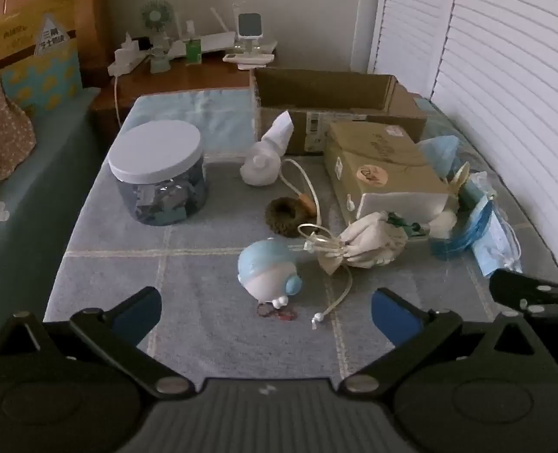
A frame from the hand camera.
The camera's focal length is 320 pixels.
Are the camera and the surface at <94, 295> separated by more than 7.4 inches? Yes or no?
Yes
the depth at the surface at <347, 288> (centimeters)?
The depth is 27.4 centimeters.
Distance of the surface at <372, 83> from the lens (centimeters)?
Approximately 46.7 centimeters.
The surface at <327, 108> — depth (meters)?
About 0.489 meters from the camera.
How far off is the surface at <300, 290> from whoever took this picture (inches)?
That's 10.7 inches.
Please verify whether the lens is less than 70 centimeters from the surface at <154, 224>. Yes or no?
Yes
